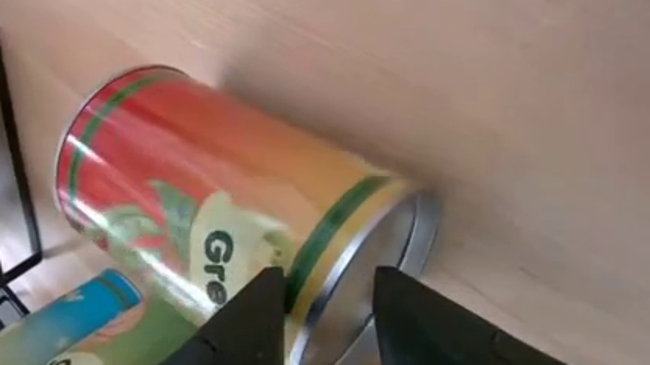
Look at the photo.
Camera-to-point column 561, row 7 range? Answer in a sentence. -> I'd estimate 4.4 in.
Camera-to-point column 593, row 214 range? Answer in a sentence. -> I'd estimate 4.9 in.
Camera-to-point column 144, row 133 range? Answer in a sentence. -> I'd estimate 5.4 in.
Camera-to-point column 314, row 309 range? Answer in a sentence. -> I'd estimate 4.1 in.
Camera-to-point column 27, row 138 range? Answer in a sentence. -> I'd estimate 12.7 in.
